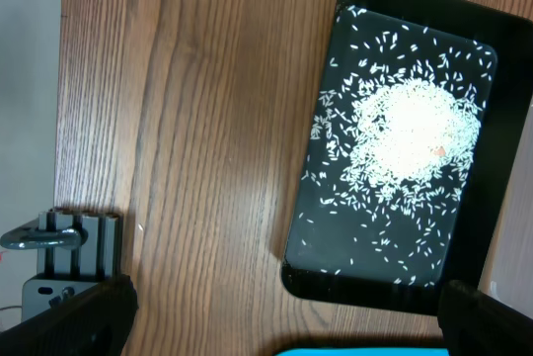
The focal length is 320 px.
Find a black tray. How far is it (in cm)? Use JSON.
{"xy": [337, 271], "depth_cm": 31.6}
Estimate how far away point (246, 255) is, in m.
0.305
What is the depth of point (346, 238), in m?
0.312
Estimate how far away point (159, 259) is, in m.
0.295
